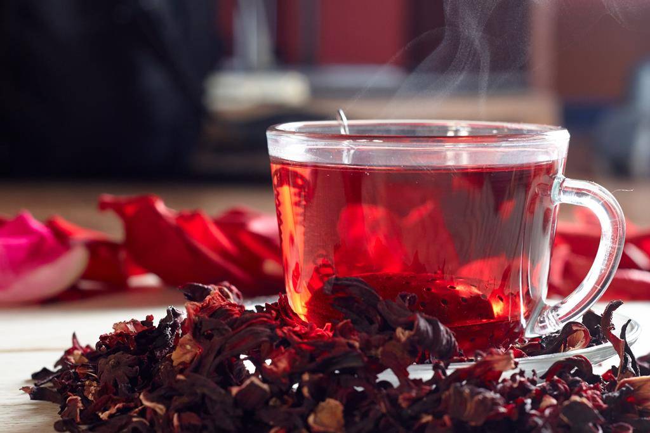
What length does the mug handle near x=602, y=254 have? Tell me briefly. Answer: About 4.4 centimetres, I think.
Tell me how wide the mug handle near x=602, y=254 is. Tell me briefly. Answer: About 2.6 centimetres, judging by the image.
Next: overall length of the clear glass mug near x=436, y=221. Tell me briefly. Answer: Roughly 10.3 centimetres.
